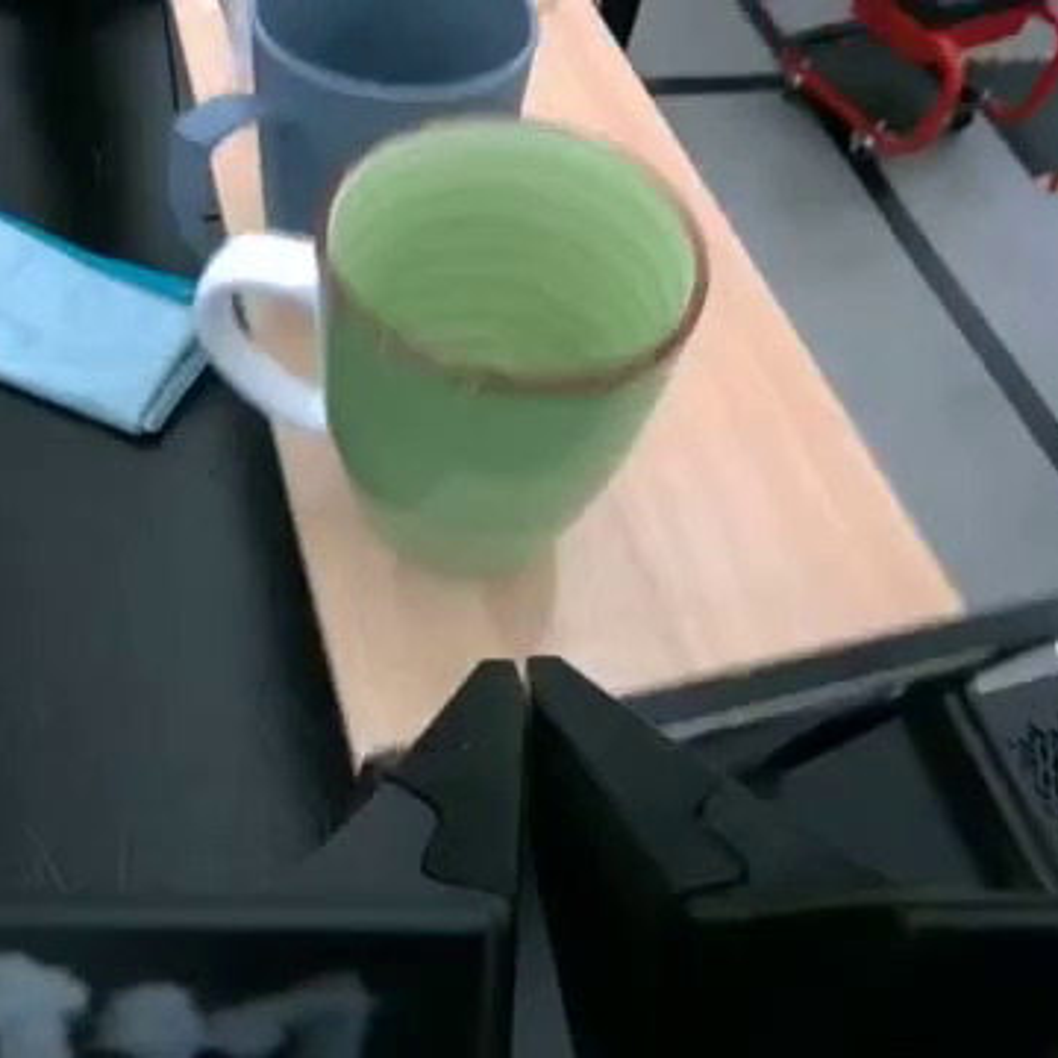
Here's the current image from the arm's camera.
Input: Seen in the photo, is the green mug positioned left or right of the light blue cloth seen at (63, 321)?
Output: Right.
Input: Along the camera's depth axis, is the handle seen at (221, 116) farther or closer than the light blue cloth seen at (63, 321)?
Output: Closer.
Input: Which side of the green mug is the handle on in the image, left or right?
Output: Left.
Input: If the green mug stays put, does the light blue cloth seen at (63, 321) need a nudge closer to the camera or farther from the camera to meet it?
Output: Closer.
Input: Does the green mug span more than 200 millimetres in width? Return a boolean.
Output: False
